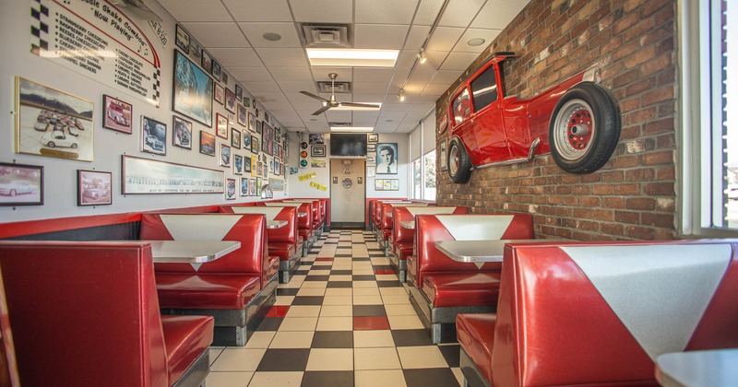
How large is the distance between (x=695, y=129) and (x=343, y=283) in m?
3.39

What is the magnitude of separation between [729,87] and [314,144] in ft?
29.0

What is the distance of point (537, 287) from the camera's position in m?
1.03

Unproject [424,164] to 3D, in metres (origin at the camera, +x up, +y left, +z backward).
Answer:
(0.79, -1.51, -8.20)

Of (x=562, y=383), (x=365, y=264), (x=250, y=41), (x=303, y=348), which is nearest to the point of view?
(x=562, y=383)

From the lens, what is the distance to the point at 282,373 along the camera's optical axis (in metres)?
1.95

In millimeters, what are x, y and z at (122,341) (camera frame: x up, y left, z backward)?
(-518, 863, -1061)

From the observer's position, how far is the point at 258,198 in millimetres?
6281

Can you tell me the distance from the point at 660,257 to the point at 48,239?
3.23 metres

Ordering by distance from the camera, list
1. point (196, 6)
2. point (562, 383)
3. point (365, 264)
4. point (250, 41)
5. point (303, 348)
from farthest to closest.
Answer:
1. point (365, 264)
2. point (250, 41)
3. point (196, 6)
4. point (303, 348)
5. point (562, 383)

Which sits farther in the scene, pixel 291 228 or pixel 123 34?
pixel 291 228

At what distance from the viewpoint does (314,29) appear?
359 centimetres

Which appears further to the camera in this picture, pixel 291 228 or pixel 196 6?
pixel 291 228

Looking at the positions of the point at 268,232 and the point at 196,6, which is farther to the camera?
the point at 268,232

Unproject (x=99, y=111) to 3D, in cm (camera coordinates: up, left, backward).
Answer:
(66, 214, -241)

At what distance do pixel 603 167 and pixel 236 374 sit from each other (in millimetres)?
2857

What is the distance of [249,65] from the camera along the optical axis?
459cm

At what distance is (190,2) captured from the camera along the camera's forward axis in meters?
3.09

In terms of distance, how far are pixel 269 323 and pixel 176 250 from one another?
4.13 feet

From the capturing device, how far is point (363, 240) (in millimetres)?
7430

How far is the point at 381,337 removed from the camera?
8.00 ft

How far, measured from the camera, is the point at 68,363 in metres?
1.07

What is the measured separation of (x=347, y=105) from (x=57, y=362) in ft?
16.8
